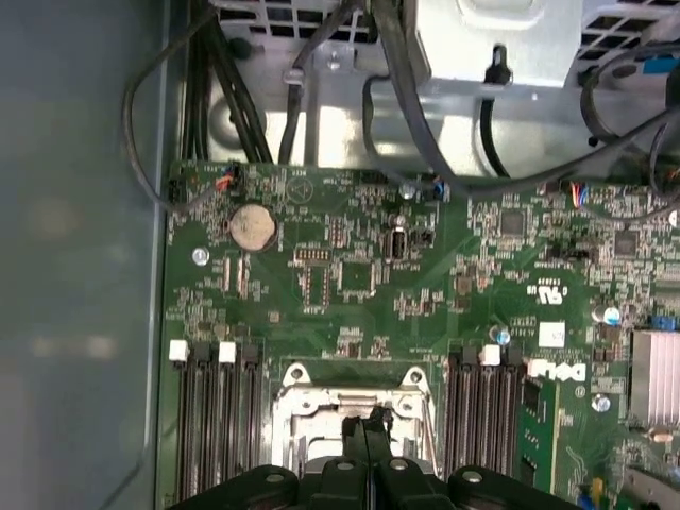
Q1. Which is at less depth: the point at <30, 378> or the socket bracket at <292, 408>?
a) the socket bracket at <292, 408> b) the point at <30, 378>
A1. b)

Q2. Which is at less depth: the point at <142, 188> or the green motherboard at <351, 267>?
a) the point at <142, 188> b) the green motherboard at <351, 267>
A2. a)

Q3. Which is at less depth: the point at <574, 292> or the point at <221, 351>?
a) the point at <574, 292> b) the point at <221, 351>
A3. b)

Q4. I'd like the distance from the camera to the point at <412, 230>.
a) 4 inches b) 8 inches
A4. b)

